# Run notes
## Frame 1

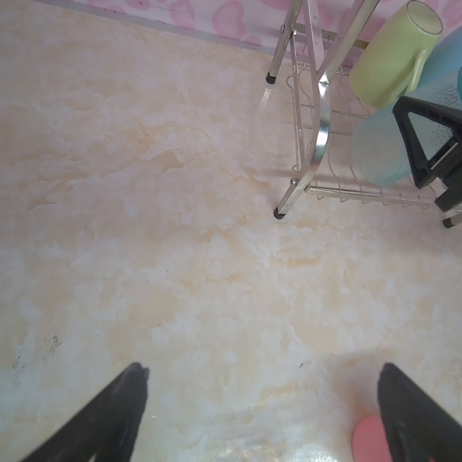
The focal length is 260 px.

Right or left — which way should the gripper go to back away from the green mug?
Left.

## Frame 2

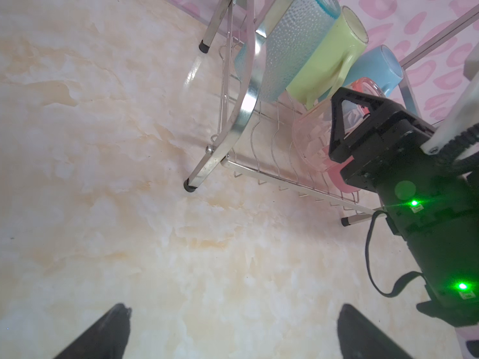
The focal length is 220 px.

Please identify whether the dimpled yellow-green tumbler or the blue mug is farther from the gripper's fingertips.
The blue mug.

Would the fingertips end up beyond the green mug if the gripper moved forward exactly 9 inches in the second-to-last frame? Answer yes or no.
No.

